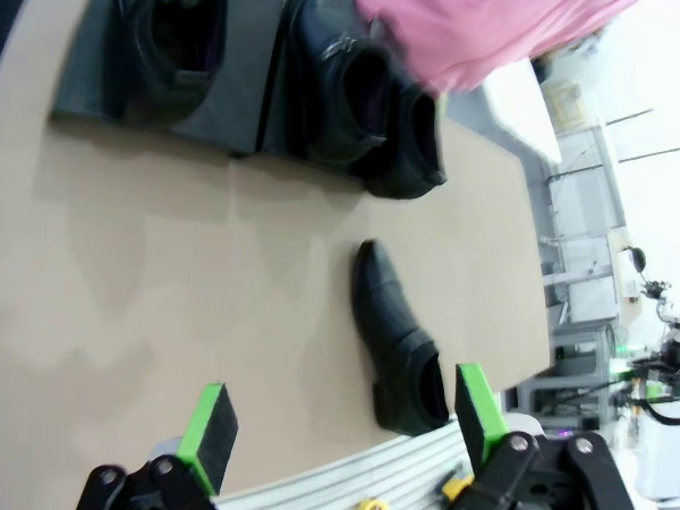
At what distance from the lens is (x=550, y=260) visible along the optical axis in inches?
145.61

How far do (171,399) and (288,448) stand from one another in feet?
0.508

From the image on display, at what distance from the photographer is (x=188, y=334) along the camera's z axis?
393 millimetres

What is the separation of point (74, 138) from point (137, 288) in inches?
6.57

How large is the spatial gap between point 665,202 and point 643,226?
338 millimetres

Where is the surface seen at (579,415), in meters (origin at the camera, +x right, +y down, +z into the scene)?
(1.719, 1.132, 2.439)

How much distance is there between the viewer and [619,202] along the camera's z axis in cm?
332.4

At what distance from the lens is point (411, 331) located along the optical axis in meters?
0.510

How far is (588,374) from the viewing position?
237.0cm

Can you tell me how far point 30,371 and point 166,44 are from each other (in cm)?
32.1

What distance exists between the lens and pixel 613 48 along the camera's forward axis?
10.796 feet

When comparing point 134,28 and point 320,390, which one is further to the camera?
point 320,390

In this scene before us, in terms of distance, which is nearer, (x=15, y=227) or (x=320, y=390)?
(x=15, y=227)

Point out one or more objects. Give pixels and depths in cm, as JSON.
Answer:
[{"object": "loose black shoe", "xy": [399, 351], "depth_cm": 49.8}, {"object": "black stand", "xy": [88, 84], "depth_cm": 29.5}]

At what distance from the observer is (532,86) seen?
1.416 metres

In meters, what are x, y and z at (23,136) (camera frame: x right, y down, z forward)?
(-0.306, -0.118, 0.303)

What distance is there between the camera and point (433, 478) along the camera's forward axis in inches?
31.75
